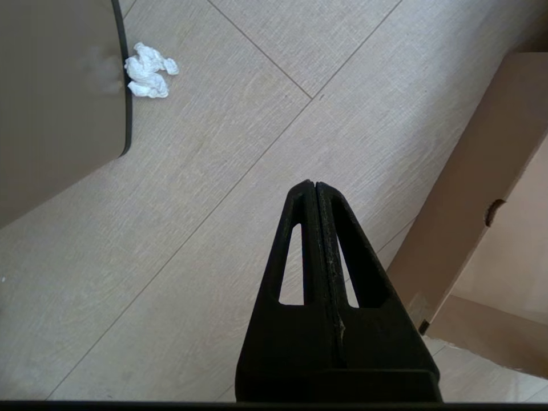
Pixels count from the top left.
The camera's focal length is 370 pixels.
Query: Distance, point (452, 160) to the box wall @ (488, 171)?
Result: 7.2 centimeters
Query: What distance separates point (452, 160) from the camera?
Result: 45.3 centimeters
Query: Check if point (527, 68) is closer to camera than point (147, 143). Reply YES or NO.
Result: YES
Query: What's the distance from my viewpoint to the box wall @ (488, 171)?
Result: 38.4 centimeters
